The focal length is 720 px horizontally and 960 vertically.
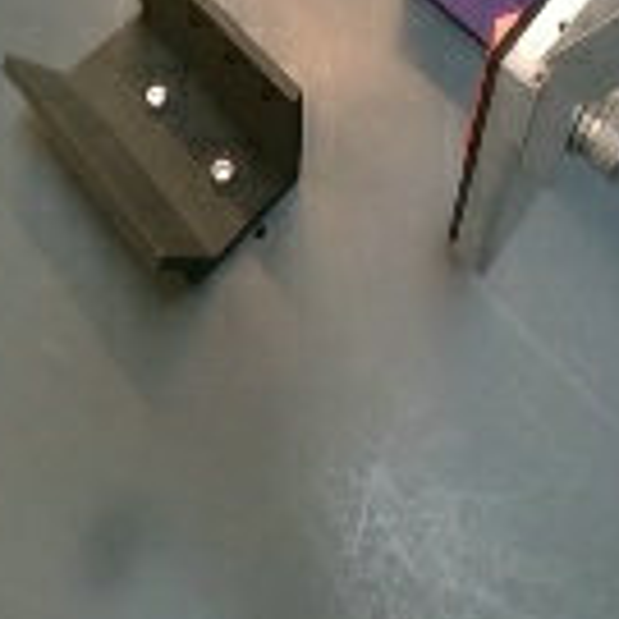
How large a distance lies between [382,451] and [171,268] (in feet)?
0.35

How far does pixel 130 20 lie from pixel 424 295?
7.70 inches

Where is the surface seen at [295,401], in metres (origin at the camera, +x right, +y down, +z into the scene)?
(-0.006, 0.029, 0.312)

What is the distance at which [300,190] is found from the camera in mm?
351

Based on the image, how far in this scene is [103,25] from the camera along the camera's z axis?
0.39 metres

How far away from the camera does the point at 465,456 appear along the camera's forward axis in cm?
30.6

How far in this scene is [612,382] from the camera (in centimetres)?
31.9

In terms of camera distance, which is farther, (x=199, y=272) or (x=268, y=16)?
(x=268, y=16)

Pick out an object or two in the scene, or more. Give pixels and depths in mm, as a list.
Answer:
- fixture [162, 135]: 354 mm

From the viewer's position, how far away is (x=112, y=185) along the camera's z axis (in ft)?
1.01

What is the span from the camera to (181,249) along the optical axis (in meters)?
0.31

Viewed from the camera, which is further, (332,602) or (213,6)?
(213,6)

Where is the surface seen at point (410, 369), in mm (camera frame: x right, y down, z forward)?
(44, 19, 319)

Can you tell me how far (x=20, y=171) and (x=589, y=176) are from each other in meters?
0.28

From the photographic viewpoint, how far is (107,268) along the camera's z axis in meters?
0.33

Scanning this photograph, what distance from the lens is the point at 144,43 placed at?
14.79 inches

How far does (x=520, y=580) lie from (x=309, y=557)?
8.2 cm

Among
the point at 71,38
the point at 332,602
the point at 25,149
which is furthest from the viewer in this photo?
the point at 71,38
